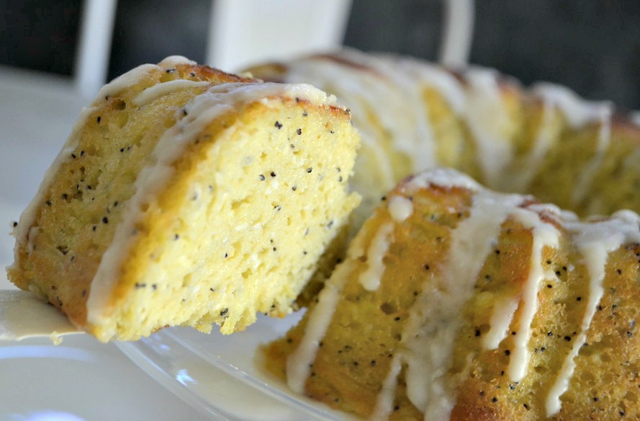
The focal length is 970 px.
distance camera the lemon poppy seed cake located at <186, 201>
Use cm. Number only.
24.2
Depth reading at the point at <172, 228> in cm? Number only.
24.1
Looking at this photo, what's the depth of the icing streak located at <165, 171> in cm? Number only.
24.4
Is it the point at <282, 286> or the point at <260, 91> that's closer to the camera?
point at <260, 91>
